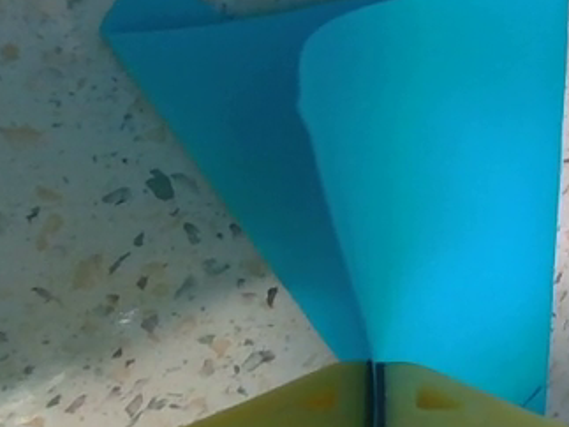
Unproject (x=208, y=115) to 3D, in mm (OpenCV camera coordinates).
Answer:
(-10, -13, 90)

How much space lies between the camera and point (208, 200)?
0.102 metres

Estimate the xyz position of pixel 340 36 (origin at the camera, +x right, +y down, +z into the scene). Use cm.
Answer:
(0.8, -2.4, 9.3)

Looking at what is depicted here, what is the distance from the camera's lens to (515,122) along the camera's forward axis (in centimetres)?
12.1

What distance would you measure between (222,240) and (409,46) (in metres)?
0.041

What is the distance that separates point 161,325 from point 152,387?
11 mm

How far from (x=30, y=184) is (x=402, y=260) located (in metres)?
0.060

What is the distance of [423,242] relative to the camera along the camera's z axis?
11.9 cm

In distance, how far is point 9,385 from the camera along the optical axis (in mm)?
99

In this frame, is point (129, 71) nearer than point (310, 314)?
Yes

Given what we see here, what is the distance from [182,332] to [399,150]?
4.3 cm

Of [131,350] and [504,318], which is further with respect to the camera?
[504,318]

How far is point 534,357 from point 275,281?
80 mm

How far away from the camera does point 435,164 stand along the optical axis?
0.113m

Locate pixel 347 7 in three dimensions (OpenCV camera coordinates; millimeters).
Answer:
(9, -29, 95)

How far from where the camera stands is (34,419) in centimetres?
10.3

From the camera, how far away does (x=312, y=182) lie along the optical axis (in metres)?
0.099

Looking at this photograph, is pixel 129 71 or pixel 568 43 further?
pixel 568 43

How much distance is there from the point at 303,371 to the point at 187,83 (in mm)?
61

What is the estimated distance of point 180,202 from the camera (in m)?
0.099

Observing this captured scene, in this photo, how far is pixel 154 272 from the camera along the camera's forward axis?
0.102m

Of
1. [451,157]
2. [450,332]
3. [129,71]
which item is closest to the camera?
[129,71]

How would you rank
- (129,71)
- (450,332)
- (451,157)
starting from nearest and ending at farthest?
(129,71) → (451,157) → (450,332)
